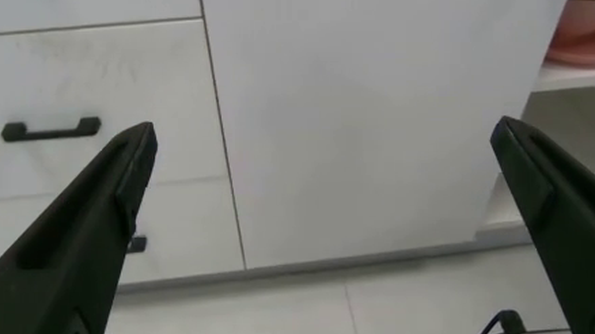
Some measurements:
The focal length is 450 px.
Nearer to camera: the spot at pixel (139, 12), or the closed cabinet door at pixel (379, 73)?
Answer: The spot at pixel (139, 12).
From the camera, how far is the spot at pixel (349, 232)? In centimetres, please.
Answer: About 68.1 cm.
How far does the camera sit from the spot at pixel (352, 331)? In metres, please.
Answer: About 0.756 m.
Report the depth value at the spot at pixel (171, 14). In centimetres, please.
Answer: About 43.1 cm.
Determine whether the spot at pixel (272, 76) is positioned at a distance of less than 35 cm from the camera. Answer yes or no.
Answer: No.
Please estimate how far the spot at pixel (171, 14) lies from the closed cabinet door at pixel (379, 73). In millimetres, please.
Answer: About 229 mm.
